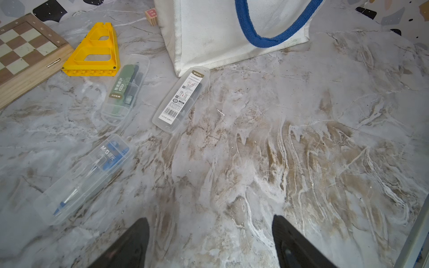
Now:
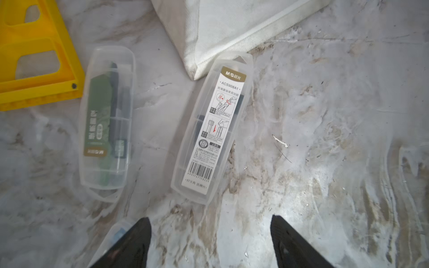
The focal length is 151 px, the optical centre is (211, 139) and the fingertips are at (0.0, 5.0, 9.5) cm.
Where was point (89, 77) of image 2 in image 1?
[124, 64]
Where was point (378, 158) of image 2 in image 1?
[276, 128]
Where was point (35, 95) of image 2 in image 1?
[92, 68]
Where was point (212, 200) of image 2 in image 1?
[175, 135]
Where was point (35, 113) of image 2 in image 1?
[86, 79]
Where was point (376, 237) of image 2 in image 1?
[274, 172]
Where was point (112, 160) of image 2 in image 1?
[123, 104]
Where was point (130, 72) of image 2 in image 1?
[145, 67]
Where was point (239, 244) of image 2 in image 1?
[186, 164]
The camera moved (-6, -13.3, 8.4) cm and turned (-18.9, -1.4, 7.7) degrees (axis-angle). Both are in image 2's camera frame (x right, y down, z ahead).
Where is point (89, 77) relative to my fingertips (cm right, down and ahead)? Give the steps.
Same point in image 1: (124, 64)
Lens distortion: small, but non-square pixels can throw off triangulation
Depth by eye ≈ 14.3 cm
Right of the camera ≈ -11.6 cm
Down from the camera ≈ -5.6 cm
From the fingertips = (right, down, depth) − fingertips = (-11.6, -5.6, 14.3) − (0.0, 5.0, 9.5) = (-11.6, -10.6, 4.8) cm
If I closed now, would that point be between the fingertips? no
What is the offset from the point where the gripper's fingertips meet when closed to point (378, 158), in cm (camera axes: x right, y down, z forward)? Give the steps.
Same point in image 1: (276, 128)
Lens distortion: small
Without the rotation = (276, 128) rotated by (18.9, 1.4, -7.7) degrees = (281, 64)
Parallax in x = 281 − 378 = -97 px
Pixels from centre = 281 − 211 = 70 px
Depth = (focal length × move right − pixels from centre × move ahead) / parallax = (151 × (-6) − 70 × 8.4) / (-97) = (-906 − 588) / (-97) = -1494 / (-97) = 15.4 cm
Right of the camera ≈ 17.1 cm
Down from the camera ≈ 1.7 cm
From the fingertips = (right, down, depth) − fingertips = (17.1, 1.7, 15.4) − (0.0, 5.0, 9.5) = (17.1, -3.3, 5.9) cm
If I closed now, would that point be between the fingertips? no
